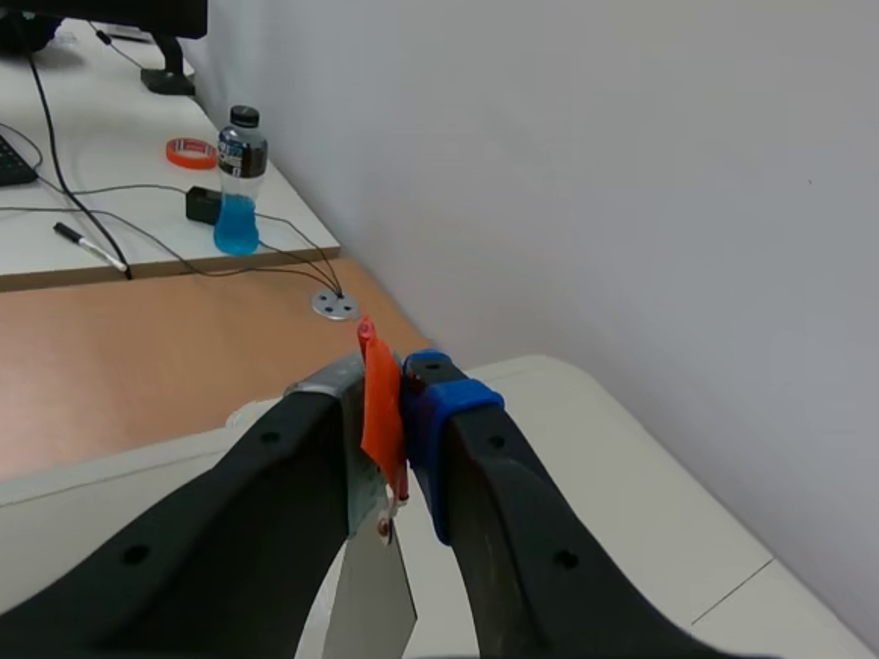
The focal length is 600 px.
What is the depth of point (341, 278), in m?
0.972
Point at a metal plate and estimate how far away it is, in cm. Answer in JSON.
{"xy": [330, 306], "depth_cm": 91.3}
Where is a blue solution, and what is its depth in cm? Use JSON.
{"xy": [235, 230], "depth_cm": 91.9}
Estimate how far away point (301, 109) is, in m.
1.070
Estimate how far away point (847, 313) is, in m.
0.466
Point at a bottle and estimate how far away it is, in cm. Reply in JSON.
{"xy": [242, 144], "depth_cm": 81.7}
